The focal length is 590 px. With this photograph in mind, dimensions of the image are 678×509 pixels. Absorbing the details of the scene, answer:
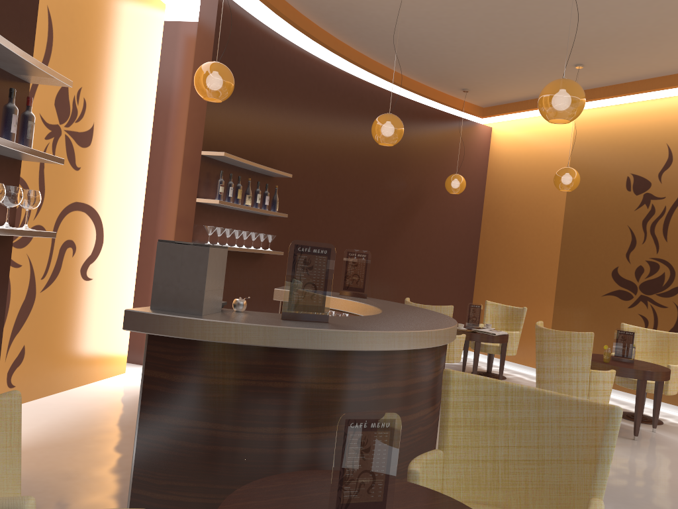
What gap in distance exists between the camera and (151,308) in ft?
9.35

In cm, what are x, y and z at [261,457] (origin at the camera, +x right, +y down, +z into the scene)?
(-37, 97, 280)

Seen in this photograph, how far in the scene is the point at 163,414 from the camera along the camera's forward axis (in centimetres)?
276

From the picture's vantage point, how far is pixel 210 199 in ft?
17.9

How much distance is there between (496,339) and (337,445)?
5.78 meters

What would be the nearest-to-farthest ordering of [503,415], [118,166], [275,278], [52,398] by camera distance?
1. [503,415]
2. [52,398]
3. [118,166]
4. [275,278]

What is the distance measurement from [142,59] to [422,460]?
4.87m

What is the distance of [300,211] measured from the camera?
7.13 meters

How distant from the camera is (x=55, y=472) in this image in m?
3.46

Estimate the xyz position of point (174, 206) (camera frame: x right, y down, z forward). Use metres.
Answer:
(-1.80, -0.52, 6.42)

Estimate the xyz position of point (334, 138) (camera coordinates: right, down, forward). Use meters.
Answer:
(-0.06, -1.49, 7.51)

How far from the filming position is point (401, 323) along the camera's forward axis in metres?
3.47

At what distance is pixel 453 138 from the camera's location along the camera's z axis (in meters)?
9.17

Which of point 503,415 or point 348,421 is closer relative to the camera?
point 348,421

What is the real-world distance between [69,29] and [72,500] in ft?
11.7

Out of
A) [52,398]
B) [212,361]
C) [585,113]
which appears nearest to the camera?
[212,361]

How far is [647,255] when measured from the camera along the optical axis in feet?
24.4

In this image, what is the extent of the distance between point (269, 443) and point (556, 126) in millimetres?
7424

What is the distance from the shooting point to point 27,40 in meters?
3.31

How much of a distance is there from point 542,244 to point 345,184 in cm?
317

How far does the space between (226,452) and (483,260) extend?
7465 mm

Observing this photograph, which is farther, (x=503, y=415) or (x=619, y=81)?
(x=619, y=81)

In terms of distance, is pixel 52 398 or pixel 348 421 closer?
pixel 348 421
